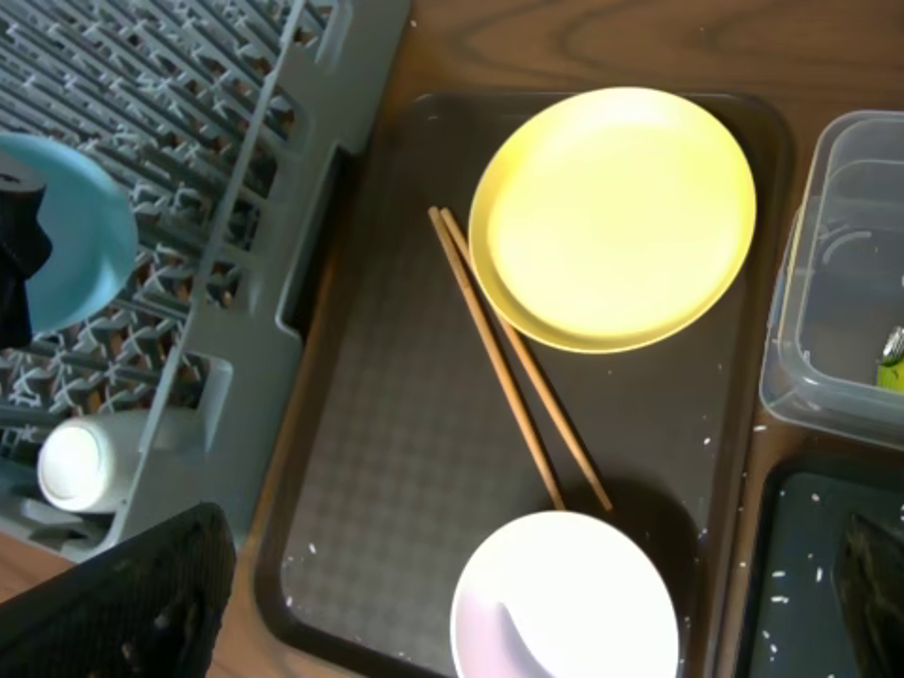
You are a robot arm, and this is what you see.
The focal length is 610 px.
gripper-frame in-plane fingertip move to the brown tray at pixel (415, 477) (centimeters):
left by 7.5; down by 18.3
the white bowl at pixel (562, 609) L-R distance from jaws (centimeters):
right by 2.0
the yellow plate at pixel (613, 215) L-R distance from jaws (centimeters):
right by 5.6
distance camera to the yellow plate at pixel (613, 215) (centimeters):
41.1
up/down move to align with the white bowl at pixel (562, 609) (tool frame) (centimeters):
down by 21.3
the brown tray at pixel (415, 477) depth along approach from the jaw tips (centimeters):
25.9
